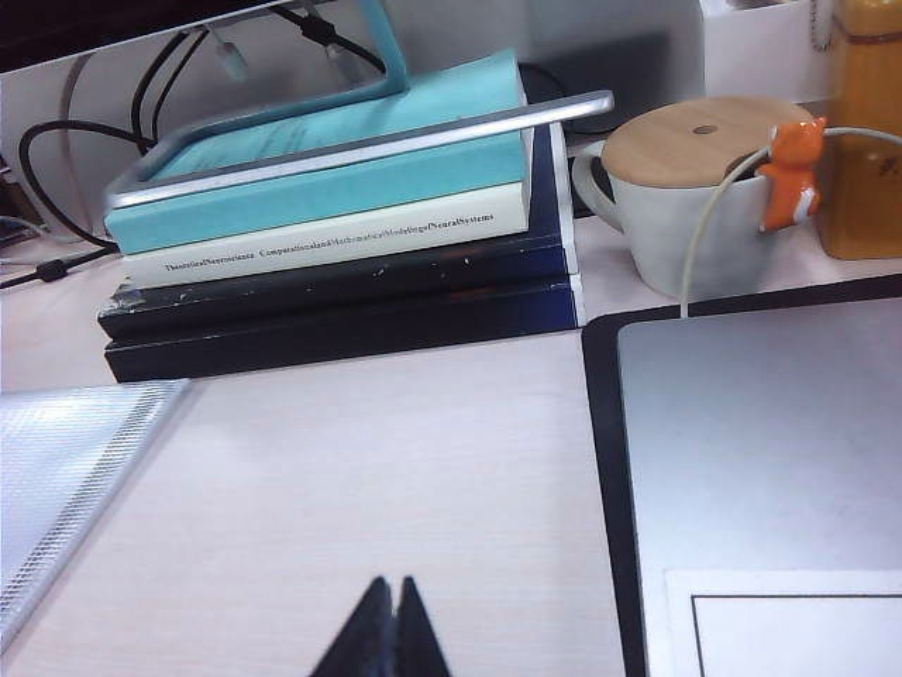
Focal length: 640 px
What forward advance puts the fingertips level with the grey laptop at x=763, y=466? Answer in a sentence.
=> To be level with the grey laptop at x=763, y=466, the gripper must still advance 0.108 meters.
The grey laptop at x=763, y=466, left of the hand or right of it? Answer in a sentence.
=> With respect to the fingers, the grey laptop at x=763, y=466 is located on the right.
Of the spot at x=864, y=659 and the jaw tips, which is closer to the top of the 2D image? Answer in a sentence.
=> The jaw tips are closer to the top edge than the spot at x=864, y=659.
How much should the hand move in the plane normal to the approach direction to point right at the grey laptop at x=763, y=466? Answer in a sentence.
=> To line the gripper up with the grey laptop at x=763, y=466 in its own frame, it should move 0.113 meters to the right and 0.074 meters down.
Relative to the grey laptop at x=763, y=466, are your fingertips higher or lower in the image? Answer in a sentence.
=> In the image, the fingertips appear lower than the grey laptop at x=763, y=466.
